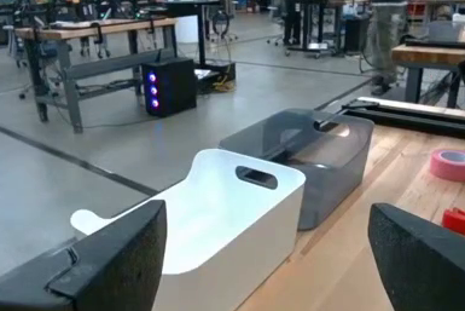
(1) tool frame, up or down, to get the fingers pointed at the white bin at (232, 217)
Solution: down
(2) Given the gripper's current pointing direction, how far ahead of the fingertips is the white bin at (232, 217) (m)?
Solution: 0.31
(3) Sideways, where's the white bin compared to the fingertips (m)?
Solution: left: 0.02
